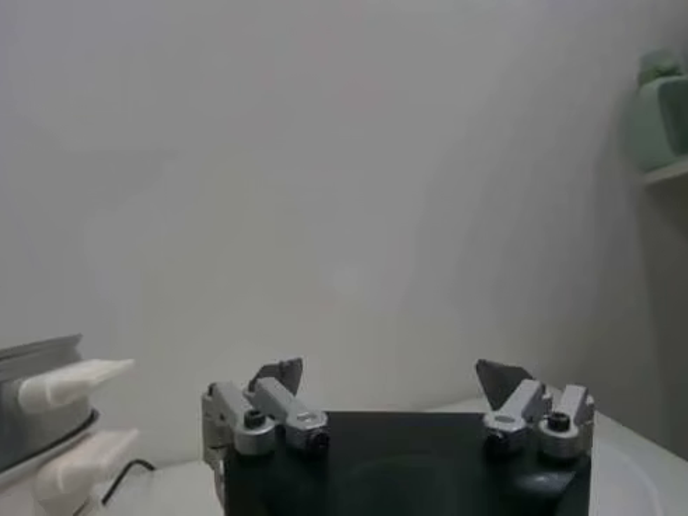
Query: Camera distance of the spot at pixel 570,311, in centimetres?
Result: ~70.1 centimetres
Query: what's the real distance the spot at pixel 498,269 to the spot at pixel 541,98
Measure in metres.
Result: ~0.280 metres
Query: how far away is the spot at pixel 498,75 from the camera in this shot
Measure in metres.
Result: ~0.707 metres
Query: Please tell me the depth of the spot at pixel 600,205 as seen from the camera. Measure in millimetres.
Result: ~706 millimetres
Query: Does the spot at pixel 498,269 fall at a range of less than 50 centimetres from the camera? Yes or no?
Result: no
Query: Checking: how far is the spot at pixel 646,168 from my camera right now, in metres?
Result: ~0.698 metres
